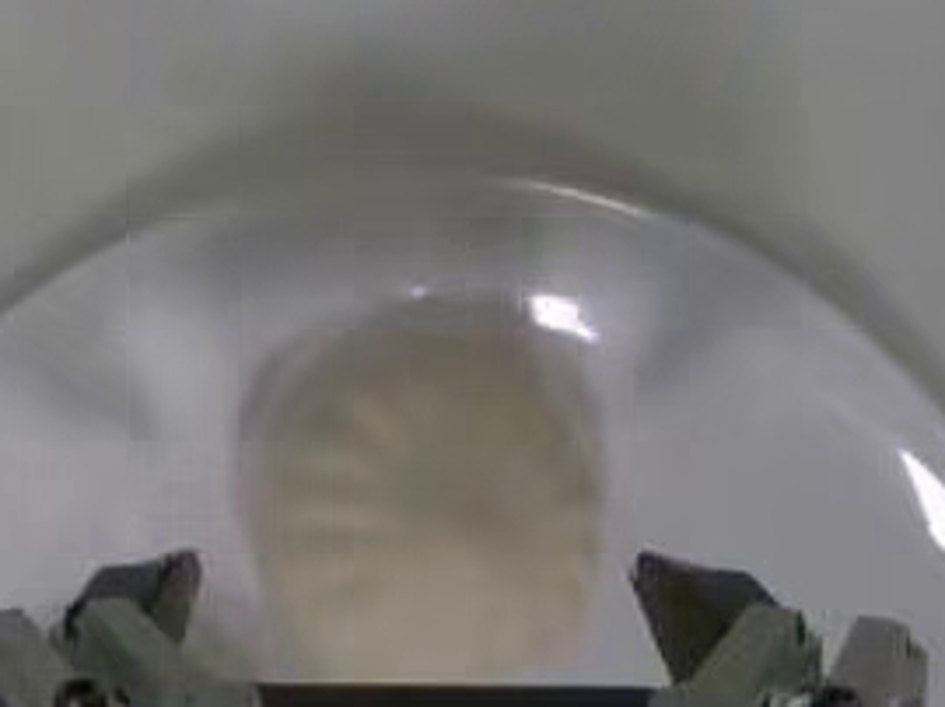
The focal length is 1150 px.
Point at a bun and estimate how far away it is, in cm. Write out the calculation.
Position in the image: (414, 509)
Opposite edges: (239, 488), (603, 488)
Span in pixels = 603 − 239 = 364 px
Physical span ≈ 8.4 cm
Distance = focal length × physical span / span in pixels = 1150 × 8.4 / 364 = 26.5 cm
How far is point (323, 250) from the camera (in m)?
0.249
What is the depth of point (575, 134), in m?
0.281
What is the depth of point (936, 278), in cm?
28.9
